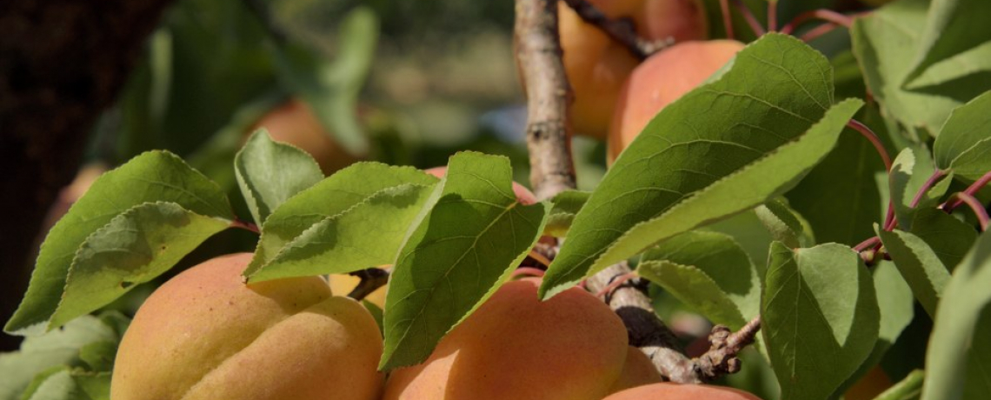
<question>Which is nearest the camera out of the shaded leaf at (99, 213) and the green leaf at (680, 210)?</question>
<answer>The green leaf</answer>
<question>Which sits further from the lens, the twig at (726, 350) or the apricot at (664, 85)?</question>
<answer>The apricot</answer>
